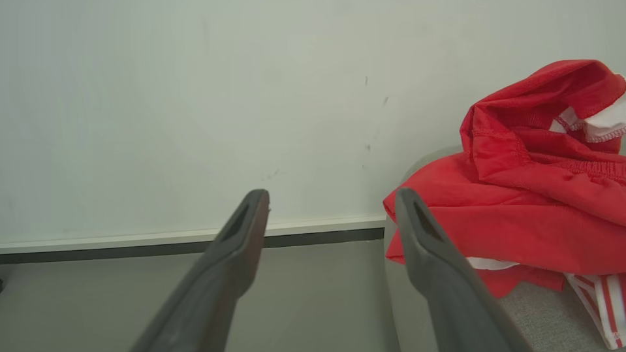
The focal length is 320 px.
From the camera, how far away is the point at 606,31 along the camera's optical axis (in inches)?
17.03

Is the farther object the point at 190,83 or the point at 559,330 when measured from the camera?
the point at 190,83

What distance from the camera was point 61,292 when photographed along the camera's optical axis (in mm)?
736

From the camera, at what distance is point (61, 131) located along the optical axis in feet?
1.970

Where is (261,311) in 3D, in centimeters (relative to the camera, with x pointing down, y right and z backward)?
(26.8, -10.1, -63.2)

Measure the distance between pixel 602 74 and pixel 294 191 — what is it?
50.7 cm

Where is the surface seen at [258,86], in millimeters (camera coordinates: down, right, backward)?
(-142, -85, -526)

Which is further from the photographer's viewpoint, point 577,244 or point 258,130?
point 258,130

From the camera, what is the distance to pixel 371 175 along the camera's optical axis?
61.1cm

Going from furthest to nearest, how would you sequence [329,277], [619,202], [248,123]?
[329,277] > [248,123] > [619,202]

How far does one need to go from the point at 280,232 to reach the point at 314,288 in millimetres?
139

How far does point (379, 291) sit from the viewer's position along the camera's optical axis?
62.3 cm

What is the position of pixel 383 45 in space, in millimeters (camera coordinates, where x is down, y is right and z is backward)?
(-194, 105, -475)

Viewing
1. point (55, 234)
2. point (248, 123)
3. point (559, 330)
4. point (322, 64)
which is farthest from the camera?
point (55, 234)

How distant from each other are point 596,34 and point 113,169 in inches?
33.46

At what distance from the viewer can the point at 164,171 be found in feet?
2.091

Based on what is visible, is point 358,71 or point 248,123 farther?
point 248,123

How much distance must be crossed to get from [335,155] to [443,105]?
0.673 ft

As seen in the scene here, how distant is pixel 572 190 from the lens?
0.190 m

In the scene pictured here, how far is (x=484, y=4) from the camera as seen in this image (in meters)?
0.432

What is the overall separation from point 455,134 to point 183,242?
0.613 m

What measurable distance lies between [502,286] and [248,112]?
0.452m

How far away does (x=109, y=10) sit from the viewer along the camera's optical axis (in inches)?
18.82
